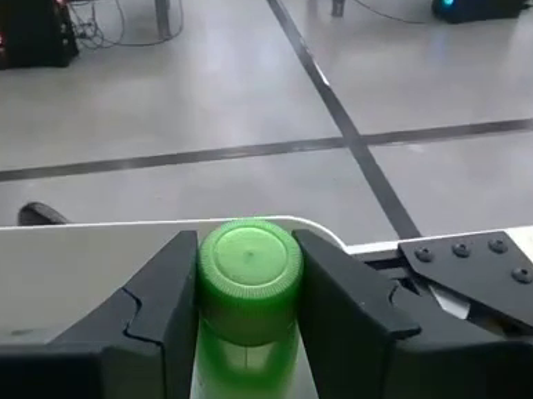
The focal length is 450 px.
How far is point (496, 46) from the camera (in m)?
2.55
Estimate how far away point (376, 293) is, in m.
0.07
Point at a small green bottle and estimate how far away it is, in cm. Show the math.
Pixel: (249, 253)
Opposite edges: (201, 318), (294, 320)
Size in pixels = sqrt((294 - 201)^2 + (320 - 318)^2) = 93 px
Physical size: about 1.9 cm
Depth = focal length * physical size / size in pixels = 450 * 1.9 / 93 = 9.2 cm
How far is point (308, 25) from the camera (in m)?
2.91
